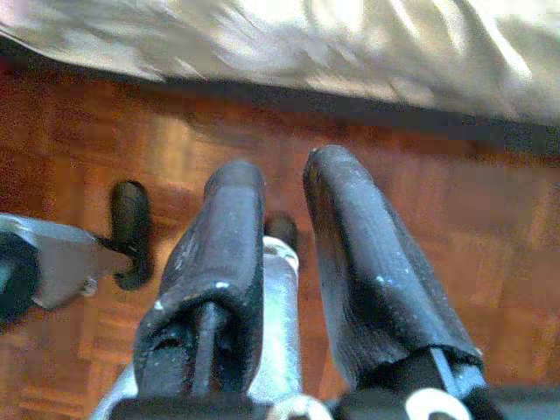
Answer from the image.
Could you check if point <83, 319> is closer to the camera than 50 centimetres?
No.
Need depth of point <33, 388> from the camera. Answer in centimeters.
70.2 centimetres.
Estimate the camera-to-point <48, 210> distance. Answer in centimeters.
66.9 centimetres.
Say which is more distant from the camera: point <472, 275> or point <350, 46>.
Point <472, 275>.
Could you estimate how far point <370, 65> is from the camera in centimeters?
33.5 centimetres.
